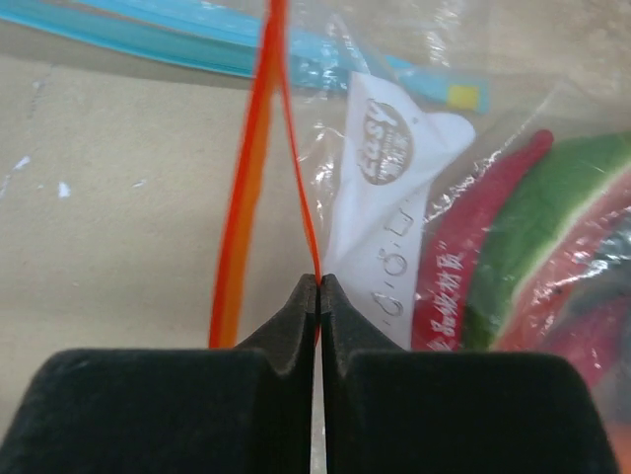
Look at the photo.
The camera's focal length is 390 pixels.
the spot at (x=197, y=204) z distance from camera (inches)	7.4
the spot at (x=297, y=163) to the spot at (x=39, y=279) dist (inches)	5.6
the spot at (x=39, y=279) camera depth (inches)	7.5
the spot at (x=285, y=247) range from camera (inches)	7.6
the spot at (x=235, y=113) range from camera (inches)	7.1
depth reading for the spot at (x=297, y=163) (inches)	7.2
